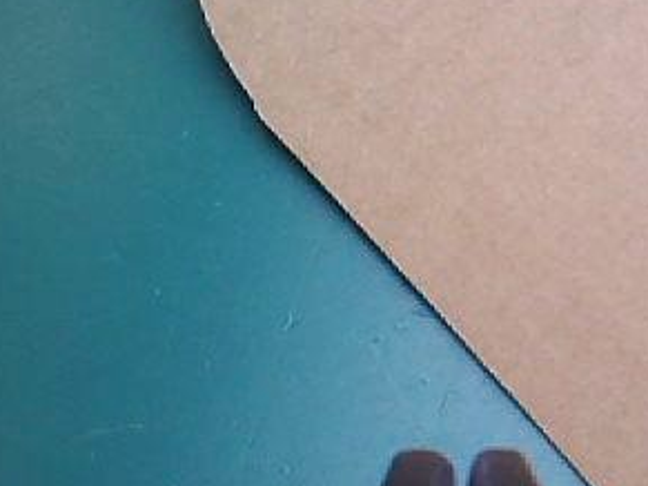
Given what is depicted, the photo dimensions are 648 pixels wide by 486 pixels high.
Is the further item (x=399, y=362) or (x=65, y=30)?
(x=65, y=30)

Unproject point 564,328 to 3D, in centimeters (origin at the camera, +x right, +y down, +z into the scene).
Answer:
(5.2, 1.9, 23.4)

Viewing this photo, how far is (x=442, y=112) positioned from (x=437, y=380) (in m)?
0.065

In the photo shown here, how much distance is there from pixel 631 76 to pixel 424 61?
50mm

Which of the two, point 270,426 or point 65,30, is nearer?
point 270,426

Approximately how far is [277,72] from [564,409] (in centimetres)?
10.8

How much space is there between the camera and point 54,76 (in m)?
0.289

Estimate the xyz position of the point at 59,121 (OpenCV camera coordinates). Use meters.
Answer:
(-0.065, -0.030, 0.283)

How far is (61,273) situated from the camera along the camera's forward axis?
266 mm

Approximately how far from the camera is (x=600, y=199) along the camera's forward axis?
0.800 ft

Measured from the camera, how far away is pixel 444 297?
243mm

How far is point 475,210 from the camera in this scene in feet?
0.816

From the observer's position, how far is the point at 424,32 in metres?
0.272

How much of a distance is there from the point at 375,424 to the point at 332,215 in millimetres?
52

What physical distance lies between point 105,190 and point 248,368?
59mm

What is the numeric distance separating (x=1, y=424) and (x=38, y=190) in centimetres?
5.8

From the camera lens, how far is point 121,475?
0.243 m

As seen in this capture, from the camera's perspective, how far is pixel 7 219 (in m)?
0.274

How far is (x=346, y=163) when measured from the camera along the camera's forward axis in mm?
259

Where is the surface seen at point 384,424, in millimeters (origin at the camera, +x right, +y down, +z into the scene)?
(13, 39, 237)
